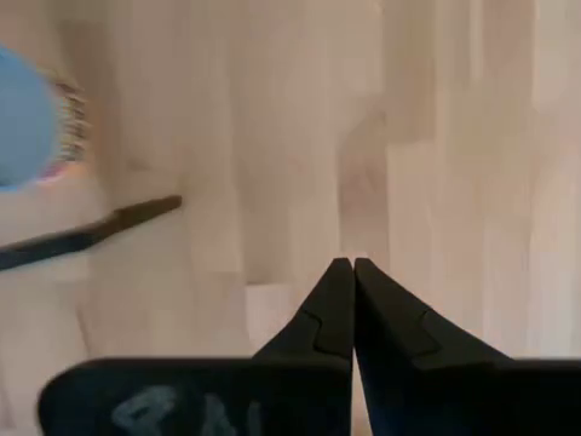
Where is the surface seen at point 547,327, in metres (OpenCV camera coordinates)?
(0.266, 0.113, 0.389)

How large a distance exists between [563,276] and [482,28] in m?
0.257

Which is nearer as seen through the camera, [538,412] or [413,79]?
[538,412]

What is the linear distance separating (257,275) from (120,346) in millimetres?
149

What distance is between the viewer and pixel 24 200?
1.171ft

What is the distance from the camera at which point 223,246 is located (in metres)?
0.368

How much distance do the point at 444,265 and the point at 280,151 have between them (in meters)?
0.195

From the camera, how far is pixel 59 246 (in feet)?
0.584

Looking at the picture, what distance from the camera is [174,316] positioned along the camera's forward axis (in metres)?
0.377

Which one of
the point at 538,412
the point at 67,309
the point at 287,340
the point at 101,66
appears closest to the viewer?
the point at 538,412

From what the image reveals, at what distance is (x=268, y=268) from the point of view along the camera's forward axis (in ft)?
1.222

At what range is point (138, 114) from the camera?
0.349 meters

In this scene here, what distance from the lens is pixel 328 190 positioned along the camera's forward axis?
0.363 m

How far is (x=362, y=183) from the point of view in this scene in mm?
363

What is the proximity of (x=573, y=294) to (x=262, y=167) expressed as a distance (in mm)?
341

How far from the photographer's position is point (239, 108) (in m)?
0.350

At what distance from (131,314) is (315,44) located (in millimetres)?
302

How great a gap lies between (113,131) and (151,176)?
5.1cm

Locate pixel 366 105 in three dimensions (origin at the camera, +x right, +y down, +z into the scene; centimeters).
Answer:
(7.0, -10.3, 35.3)

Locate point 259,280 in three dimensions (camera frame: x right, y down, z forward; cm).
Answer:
(-2.9, 5.9, 37.4)

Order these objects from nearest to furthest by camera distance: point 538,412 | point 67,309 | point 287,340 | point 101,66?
point 538,412 < point 287,340 < point 101,66 < point 67,309

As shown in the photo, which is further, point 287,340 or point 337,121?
point 337,121

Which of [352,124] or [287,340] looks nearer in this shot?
[287,340]
